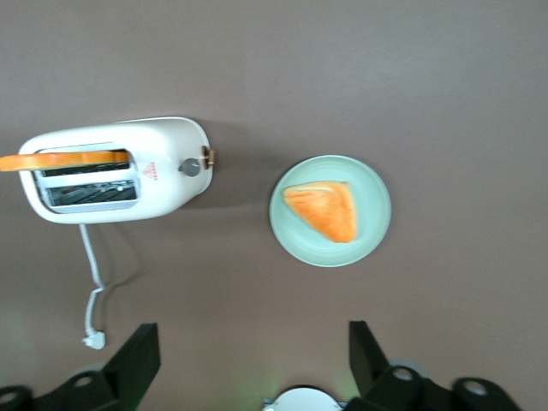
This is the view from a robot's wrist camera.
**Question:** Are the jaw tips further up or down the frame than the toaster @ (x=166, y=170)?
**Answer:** down

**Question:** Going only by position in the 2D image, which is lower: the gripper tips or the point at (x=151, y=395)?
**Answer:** the point at (x=151, y=395)

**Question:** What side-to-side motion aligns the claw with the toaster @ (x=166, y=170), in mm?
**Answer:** 134 to the left

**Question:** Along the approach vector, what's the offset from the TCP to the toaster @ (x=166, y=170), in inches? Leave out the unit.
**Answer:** 10.9

